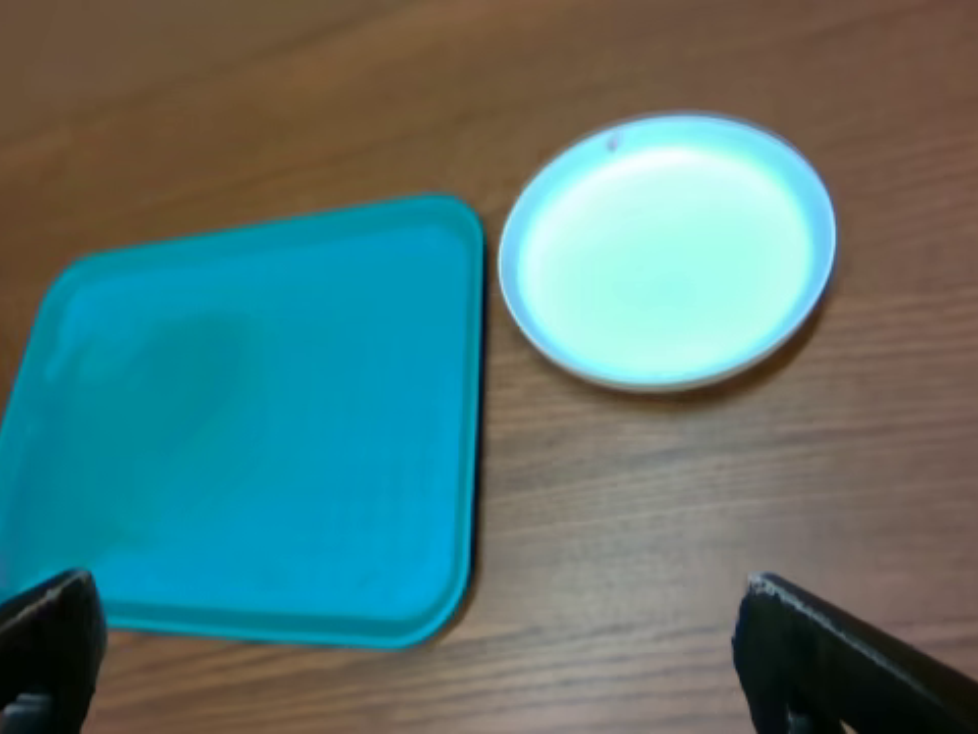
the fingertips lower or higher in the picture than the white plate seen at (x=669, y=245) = lower
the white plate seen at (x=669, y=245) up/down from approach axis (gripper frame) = 0.03 m down
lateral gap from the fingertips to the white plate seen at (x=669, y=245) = 0.15 m to the right
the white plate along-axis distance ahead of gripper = 0.33 m
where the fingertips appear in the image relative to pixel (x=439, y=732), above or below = above
